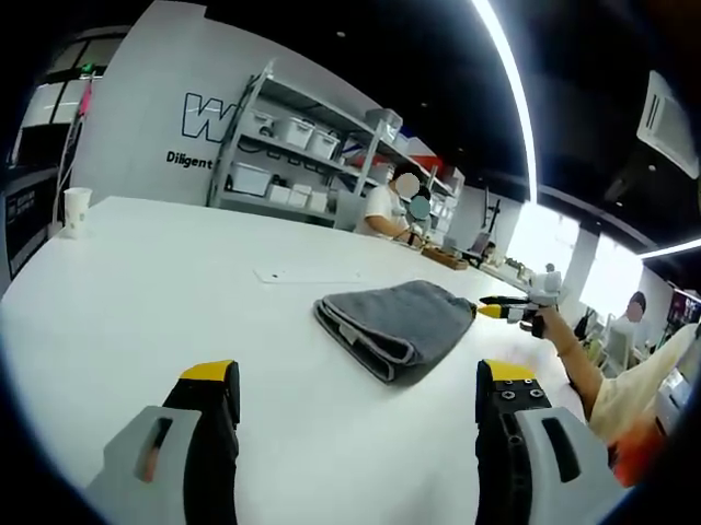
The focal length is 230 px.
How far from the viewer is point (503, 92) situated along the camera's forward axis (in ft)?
5.803

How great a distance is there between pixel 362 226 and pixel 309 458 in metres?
1.653

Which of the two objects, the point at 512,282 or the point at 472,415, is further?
the point at 512,282

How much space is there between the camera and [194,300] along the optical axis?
0.771ft

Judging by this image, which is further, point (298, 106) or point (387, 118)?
point (387, 118)

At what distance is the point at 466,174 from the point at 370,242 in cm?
520.4

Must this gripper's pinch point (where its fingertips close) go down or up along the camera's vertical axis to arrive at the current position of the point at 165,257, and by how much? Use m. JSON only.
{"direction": "up", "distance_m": 0.058}

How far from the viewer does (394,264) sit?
0.854 m

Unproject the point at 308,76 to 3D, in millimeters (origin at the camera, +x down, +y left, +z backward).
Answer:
(-2287, 569, -2127)

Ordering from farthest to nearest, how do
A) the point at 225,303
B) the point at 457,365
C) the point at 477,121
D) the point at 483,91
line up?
the point at 477,121
the point at 483,91
the point at 457,365
the point at 225,303

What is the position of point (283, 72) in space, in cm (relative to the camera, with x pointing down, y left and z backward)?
(-218.8, 82.5, -191.4)

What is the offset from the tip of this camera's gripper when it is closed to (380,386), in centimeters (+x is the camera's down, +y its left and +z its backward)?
(7.7, -2.9, -8.9)

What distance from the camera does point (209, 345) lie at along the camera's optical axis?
0.181 m

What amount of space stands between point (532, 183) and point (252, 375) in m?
4.818

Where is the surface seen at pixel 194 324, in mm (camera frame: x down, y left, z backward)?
(66, 170, -197)

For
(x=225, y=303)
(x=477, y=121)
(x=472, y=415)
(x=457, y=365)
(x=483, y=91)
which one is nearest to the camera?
(x=472, y=415)

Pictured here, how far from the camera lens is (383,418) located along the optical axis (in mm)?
171

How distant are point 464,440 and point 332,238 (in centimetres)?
84.3

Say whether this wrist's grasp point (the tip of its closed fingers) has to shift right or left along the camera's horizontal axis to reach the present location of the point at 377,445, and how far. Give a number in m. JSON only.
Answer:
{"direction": "right", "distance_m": 0.020}

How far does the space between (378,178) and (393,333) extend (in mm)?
3096

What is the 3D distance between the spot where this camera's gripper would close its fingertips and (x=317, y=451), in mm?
86

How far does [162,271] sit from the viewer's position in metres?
0.254

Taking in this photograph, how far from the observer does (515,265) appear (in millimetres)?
3231

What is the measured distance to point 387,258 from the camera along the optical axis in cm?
89.7

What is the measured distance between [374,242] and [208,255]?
953 mm

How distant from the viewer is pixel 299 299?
0.346 metres
